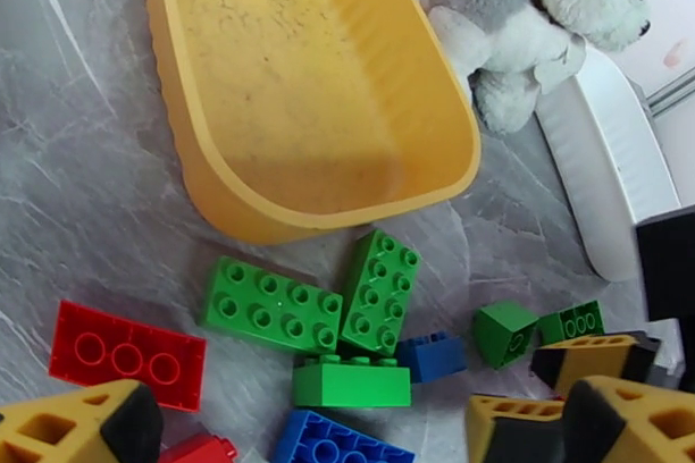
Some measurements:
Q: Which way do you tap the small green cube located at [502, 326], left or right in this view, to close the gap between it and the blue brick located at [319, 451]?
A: Left
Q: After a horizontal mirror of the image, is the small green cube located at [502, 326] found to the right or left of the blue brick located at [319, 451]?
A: Left
